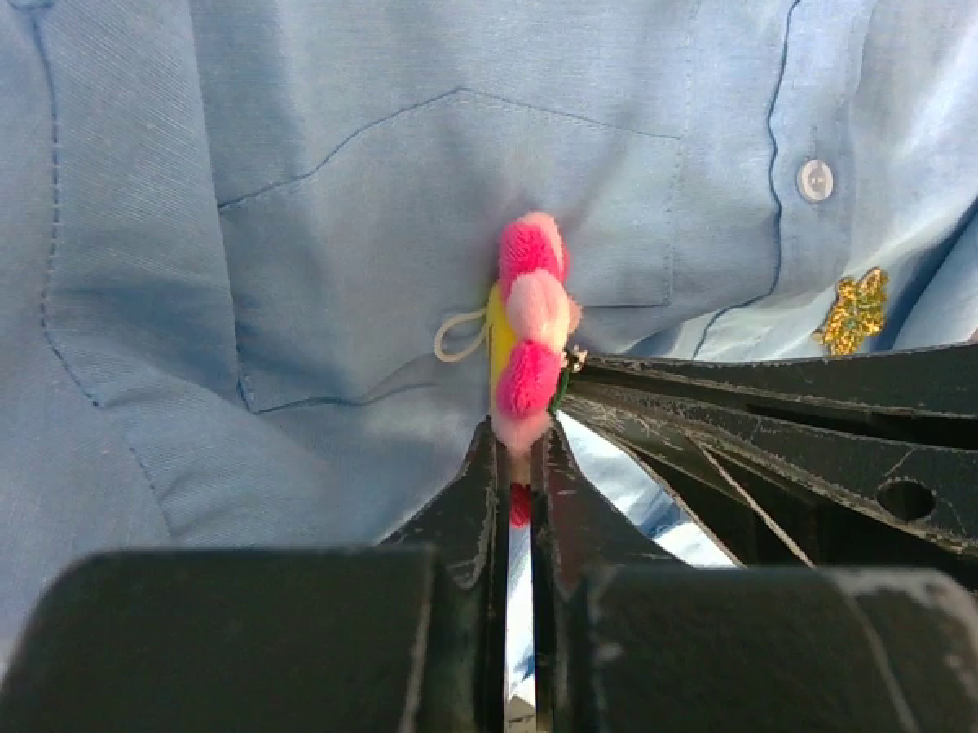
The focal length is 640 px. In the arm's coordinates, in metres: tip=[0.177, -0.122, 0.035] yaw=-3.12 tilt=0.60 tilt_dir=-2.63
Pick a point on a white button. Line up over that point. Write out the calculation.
White button: pixel (815, 179)
Going straight down, the gripper lands at: (468, 376)
Offset right in the image ≈ 0.118 m
Offset up in the image ≈ 0.032 m
Image right, in the arm's axes = (cos(yaw), sin(yaw)) = (cos(-3.12), sin(-3.12)) = (-1.000, -0.022)
Image up, in the arm's axes = (-sin(yaw), cos(yaw)) = (0.022, -1.000)
Move = offset right × image right + offset up × image up = 0.118 × (-1.000, -0.022) + 0.032 × (0.022, -1.000) = (-0.117, -0.035) m
Goal = tip + move = (0.177, -0.122) + (-0.117, -0.035) = (0.060, -0.157) m
Length of the move = √((-0.117)² + (-0.035)²) = 0.122 m
Lined up before moving (within 0.02 m)? 0.122 ≥ 0.02, so no
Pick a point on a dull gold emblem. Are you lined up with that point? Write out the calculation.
Dull gold emblem: pixel (853, 310)
Going straight down, the gripper lands at: (468, 376)
Offset right in the image ≈ 0.166 m
Offset up in the image ≈ -0.030 m (measured parallel to the ground, though from here the point appears above the landing spot)
Image right, in the arm's axes = (cos(yaw), sin(yaw)) = (cos(-3.12), sin(-3.12)) = (-1.000, -0.022)
Image up, in the arm's axes = (-sin(yaw), cos(yaw)) = (0.022, -1.000)
Move = offset right × image right + offset up × image up = 0.166 × (-1.000, -0.022) + (-0.030) × (0.022, -1.000) = (-0.167, 0.026) m
Goal = tip + move = (0.177, -0.122) + (-0.167, 0.026) = (0.010, -0.096) m
Length of the move = √((-0.167)² + 0.026²) = 0.169 m
Lined up (within 0.02 m)? 0.169 ≥ 0.02, so no
